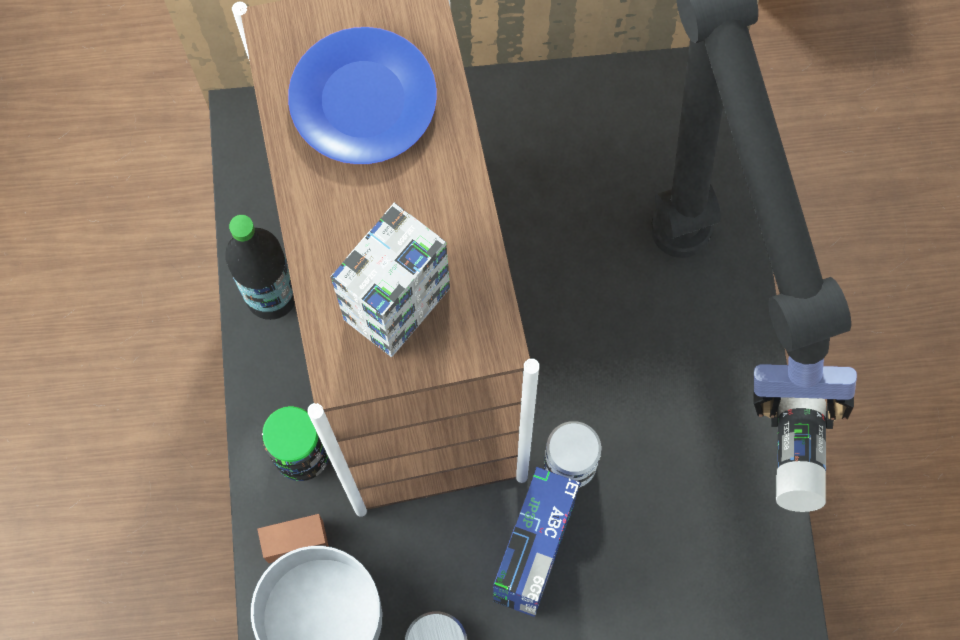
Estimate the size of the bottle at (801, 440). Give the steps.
True span ≈ 14.2 cm
Edges: (801, 398), (801, 511)
Span in the image = 511 - 398 = 113 px
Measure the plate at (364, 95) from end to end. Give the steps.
True span ≈ 16.0 cm
Edges: (288, 95), (435, 95)
Span in the image = 435 - 288 = 147 px
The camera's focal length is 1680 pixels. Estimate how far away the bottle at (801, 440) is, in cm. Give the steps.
Depth = focal length × true span / span in the image = 1680 × 14.2 / 113 = 211.1 cm
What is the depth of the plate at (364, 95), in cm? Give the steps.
Depth = focal length × true span / span in the image = 1680 × 16.0 / 147 = 182.9 cm
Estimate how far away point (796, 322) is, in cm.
188.6
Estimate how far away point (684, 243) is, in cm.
240.9
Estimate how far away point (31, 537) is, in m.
3.052
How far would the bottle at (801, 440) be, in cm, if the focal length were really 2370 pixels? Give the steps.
Depth = focal length × true span / span in the image = 2370 × 14.2 / 113 = 297.8 cm
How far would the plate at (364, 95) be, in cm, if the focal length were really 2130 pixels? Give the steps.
Depth = focal length × true span / span in the image = 2130 × 16.0 / 147 = 231.8 cm
